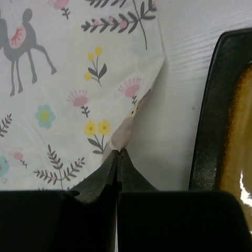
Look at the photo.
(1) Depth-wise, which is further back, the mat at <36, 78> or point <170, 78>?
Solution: mat at <36, 78>
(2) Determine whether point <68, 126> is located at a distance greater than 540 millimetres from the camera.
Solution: no
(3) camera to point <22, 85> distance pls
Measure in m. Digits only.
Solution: 0.244
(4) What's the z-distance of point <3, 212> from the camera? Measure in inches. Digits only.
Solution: 1.3
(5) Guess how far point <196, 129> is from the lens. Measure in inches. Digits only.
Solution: 6.9
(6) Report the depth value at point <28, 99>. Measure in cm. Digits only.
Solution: 24.3
